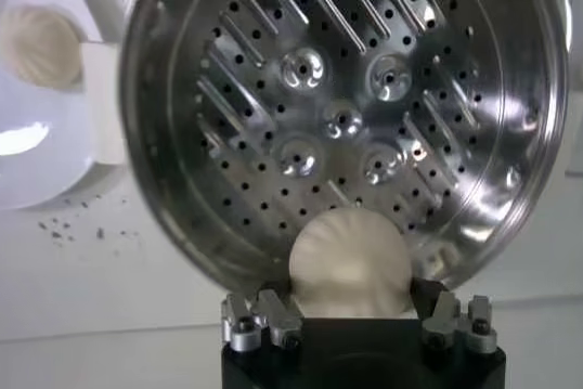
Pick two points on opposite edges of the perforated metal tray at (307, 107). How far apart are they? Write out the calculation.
True size ~ 29.6 cm
Edge pixels: (129, 145), (558, 145)
Size in the image = 558 - 129 = 429 px
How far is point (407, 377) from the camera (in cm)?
12.8
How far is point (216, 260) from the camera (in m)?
0.265
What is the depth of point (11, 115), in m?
0.405
